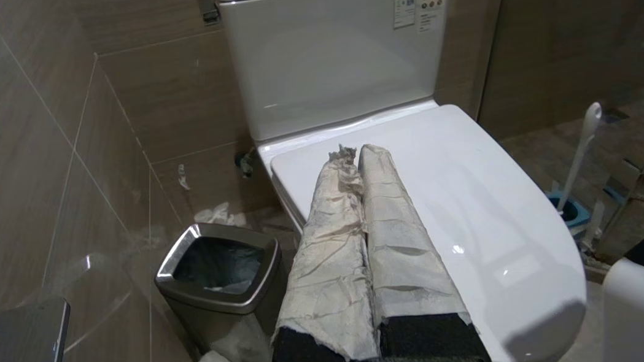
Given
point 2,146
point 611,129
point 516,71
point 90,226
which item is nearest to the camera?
point 2,146

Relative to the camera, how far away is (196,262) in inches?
33.55

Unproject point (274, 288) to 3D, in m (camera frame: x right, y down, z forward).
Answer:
(-0.094, 0.211, 0.785)

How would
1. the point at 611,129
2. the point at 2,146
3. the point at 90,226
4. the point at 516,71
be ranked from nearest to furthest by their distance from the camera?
the point at 2,146, the point at 90,226, the point at 611,129, the point at 516,71

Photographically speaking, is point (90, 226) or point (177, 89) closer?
point (90, 226)

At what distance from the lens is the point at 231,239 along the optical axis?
0.834 m

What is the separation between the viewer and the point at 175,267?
788 mm

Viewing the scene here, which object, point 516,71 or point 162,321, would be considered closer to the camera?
point 162,321

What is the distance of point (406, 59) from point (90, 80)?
620mm

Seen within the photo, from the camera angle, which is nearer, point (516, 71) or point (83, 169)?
point (83, 169)

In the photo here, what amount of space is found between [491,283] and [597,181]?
54.8cm

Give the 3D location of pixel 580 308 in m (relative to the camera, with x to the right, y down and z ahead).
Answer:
(0.316, 0.157, 0.489)

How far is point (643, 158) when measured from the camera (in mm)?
777

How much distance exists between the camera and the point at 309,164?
0.718m

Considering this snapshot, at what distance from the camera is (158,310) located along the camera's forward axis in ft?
2.584

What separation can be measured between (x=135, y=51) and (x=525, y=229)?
0.846 metres

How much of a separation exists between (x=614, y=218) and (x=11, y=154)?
108.4cm

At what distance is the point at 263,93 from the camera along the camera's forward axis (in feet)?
2.466

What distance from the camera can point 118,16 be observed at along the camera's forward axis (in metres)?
0.828

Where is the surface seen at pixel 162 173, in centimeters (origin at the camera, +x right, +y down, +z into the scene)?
(-44.0, -1.9, 109.9)

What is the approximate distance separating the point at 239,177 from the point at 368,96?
516 millimetres

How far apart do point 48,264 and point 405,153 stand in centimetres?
55.1

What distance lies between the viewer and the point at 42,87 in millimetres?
552
